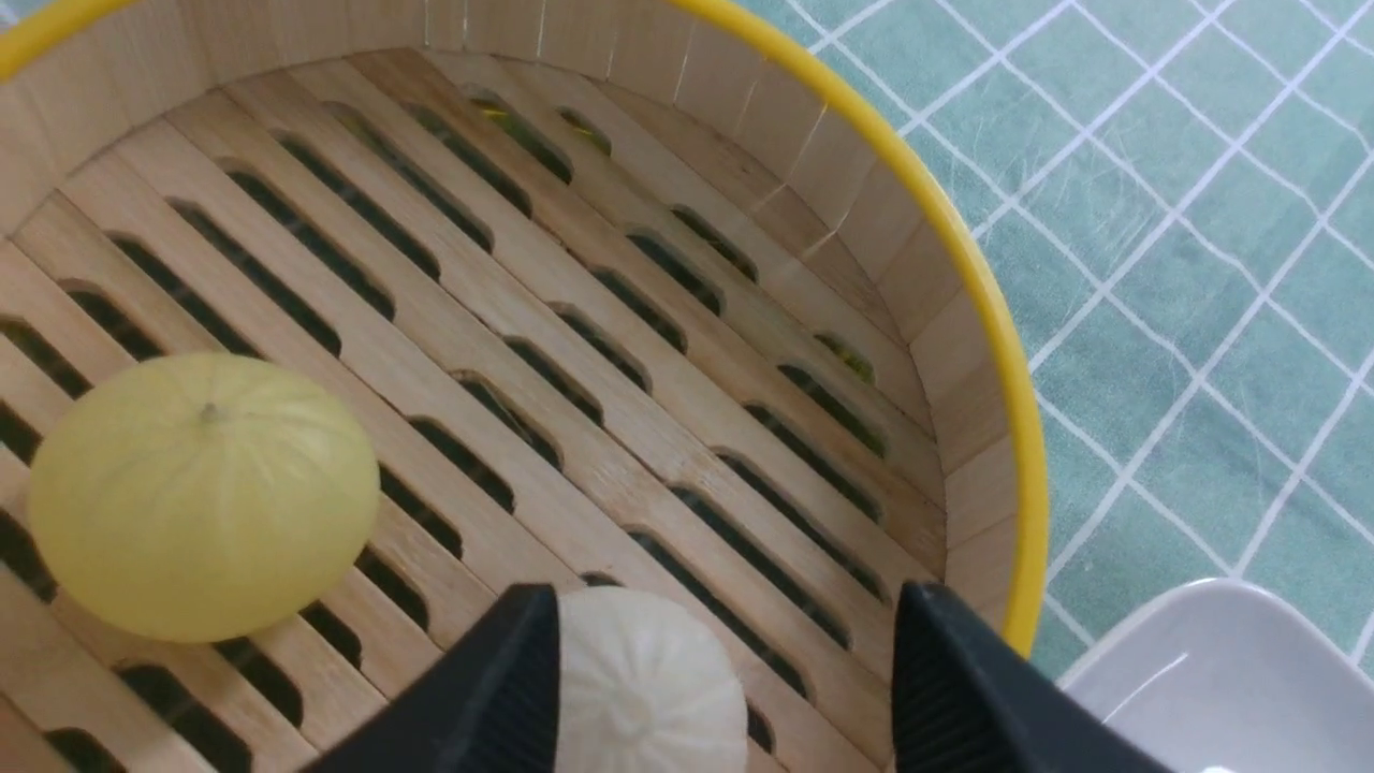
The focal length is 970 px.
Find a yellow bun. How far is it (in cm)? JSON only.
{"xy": [205, 495], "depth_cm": 16.5}
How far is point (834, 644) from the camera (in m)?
0.22
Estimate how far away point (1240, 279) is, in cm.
33.2
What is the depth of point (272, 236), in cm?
22.3
